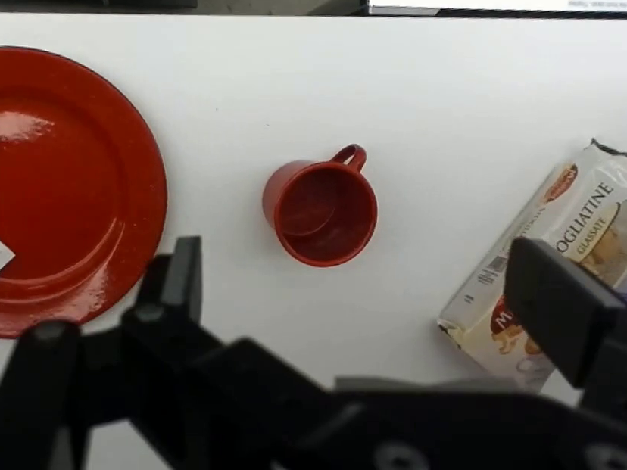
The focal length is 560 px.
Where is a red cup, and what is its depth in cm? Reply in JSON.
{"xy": [326, 217], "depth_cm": 54.9}
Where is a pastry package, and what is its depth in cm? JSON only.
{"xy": [587, 215], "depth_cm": 51.4}
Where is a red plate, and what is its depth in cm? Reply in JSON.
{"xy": [73, 174], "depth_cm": 50.9}
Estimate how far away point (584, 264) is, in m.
0.513
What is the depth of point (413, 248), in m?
0.580
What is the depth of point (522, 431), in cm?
8.7
